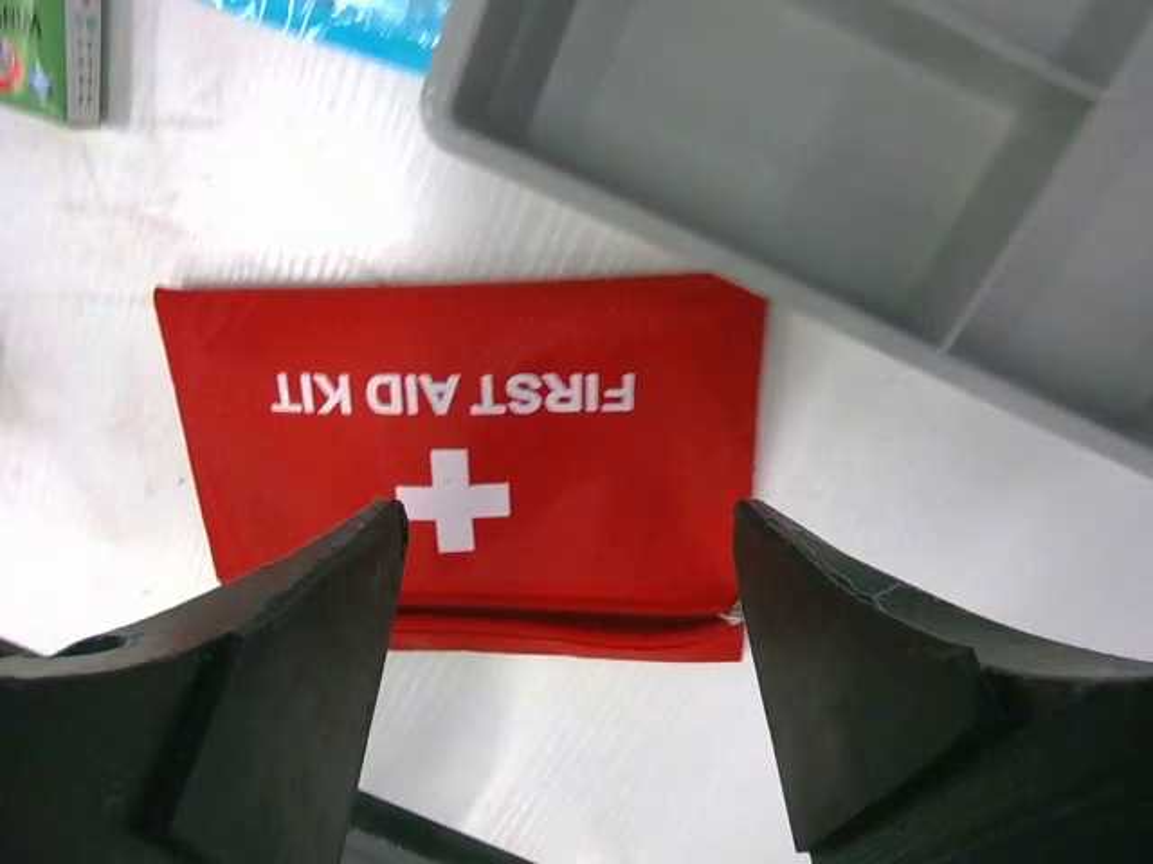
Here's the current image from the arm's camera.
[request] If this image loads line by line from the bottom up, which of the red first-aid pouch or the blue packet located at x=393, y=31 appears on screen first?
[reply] the red first-aid pouch
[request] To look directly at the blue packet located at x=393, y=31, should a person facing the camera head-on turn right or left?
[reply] right
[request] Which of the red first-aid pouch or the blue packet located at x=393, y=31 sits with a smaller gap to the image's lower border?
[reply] the red first-aid pouch
